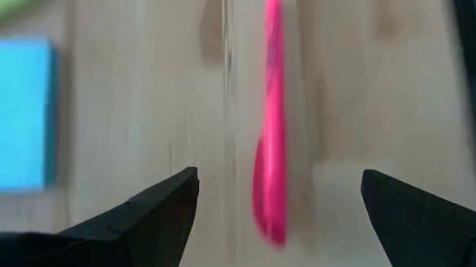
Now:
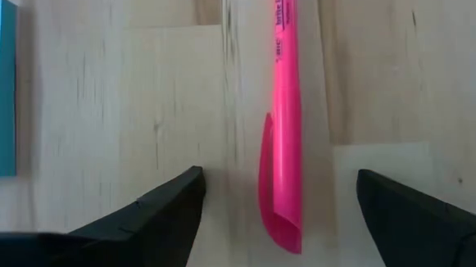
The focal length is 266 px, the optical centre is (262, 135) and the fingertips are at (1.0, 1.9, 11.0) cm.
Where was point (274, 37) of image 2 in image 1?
[264, 76]
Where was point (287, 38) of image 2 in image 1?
[274, 78]
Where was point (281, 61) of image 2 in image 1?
[270, 96]
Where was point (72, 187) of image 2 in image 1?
[100, 194]
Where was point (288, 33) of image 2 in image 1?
[276, 74]
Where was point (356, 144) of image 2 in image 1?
[332, 161]
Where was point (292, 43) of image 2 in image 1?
[279, 82]
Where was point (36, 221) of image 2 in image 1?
[70, 220]
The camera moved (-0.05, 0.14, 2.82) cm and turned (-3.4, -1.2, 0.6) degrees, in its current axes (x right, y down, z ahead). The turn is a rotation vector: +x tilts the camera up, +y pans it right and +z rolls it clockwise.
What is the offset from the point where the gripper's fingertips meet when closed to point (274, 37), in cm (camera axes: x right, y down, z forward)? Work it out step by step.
Same point in image 1: (264, 76)
Lens distortion: small
With the camera's turn undone = (264, 76) rotated by (3.4, 1.2, -0.6) degrees = (269, 59)
Parallax in y = 59 − 37 = 22 px
Pixels from centre = 59 − 135 = -76 px
Depth = (focal length × move down − pixels from centre × move ahead) ÷ parallax = (266 × 0.14 − (-76) × 2.82) ÷ 22 = (37.24 − (-214.32)) ÷ 22 = 251.56 ÷ 22 = 11.4 cm
Right of the camera = (x − centre x) × depth ÷ focal length = (274 − 262) × 11.4 ÷ 266 = 0.5 cm
Down from the camera = (y − centre y) × depth ÷ focal length = (37 − 135) × 11.4 ÷ 266 = -4.2 cm
Offset = (right, down, depth) − fingertips = (0.5, -4.2, 11.4) − (1.0, 1.9, 11.0) = (-0.5, -6.1, 0.4) cm
Between the fingers? no
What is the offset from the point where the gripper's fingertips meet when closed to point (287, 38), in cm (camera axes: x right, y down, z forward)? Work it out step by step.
Same point in image 1: (274, 78)
Lens distortion: small
With the camera's turn undone = (274, 78) rotated by (3.4, 1.2, -0.6) degrees = (279, 61)
Parallax in y = 61 − 38 = 23 px
Pixels from centre = 61 − 135 = -74 px
Depth = (focal length × move down − pixels from centre × move ahead) ÷ parallax = (266 × 0.14 − (-74) × 2.82) ÷ 23 = (37.24 − (-208.68)) ÷ 23 = 245.92 ÷ 23 = 10.7 cm
Right of the camera = (x − centre x) × depth ÷ focal length = (287 − 262) × 10.7 ÷ 266 = 1.0 cm
Down from the camera = (y − centre y) × depth ÷ focal length = (38 − 135) × 10.7 ÷ 266 = -3.9 cm
Offset = (right, down, depth) − fingertips = (1.0, -3.9, 10.7) − (1.0, 1.9, 11.0) = (0.0, -5.8, -0.3) cm
Between the fingers? no
